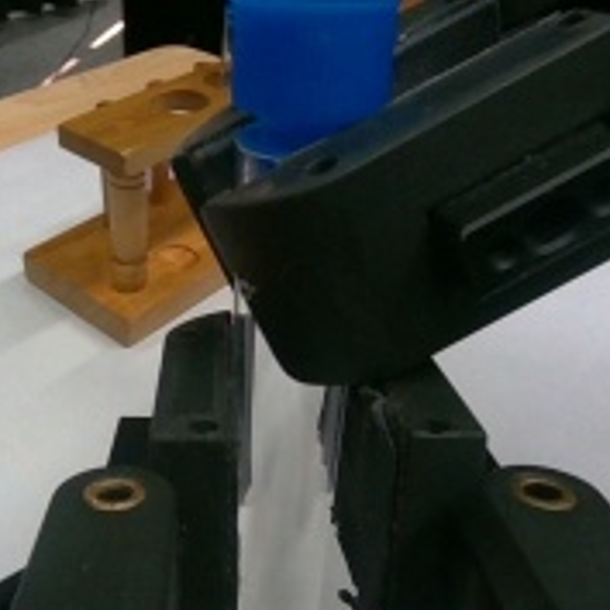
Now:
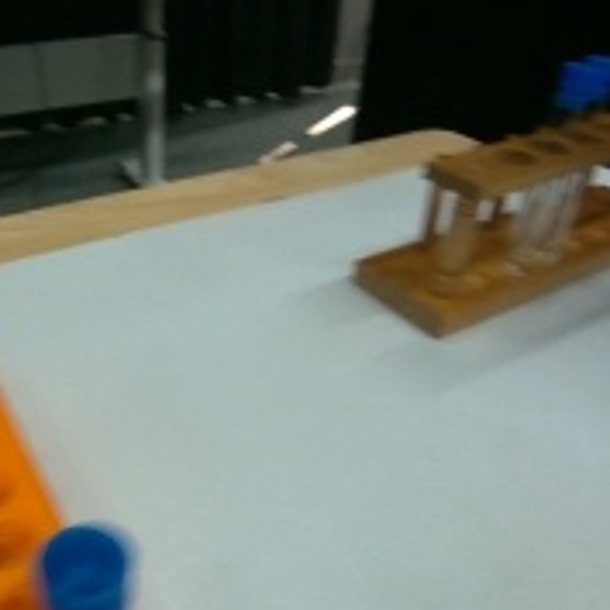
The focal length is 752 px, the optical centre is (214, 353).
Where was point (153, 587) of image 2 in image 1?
out of view
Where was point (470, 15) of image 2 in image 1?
out of view
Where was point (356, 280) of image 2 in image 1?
[29, 279]
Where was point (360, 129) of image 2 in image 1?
[128, 42]
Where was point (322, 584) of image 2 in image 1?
out of view
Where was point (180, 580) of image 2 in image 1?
out of view
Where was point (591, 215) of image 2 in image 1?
hidden
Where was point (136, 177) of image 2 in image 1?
out of view
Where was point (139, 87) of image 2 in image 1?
out of view
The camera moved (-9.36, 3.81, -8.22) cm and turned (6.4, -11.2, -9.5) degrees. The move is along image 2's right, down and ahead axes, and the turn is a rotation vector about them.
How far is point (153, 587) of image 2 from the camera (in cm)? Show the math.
In image 1: out of view, so can't triangulate
Depth by eye: about 25.9 cm
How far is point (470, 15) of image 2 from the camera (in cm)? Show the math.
In image 1: out of view, so can't triangulate
Depth by eye: about 130.3 cm
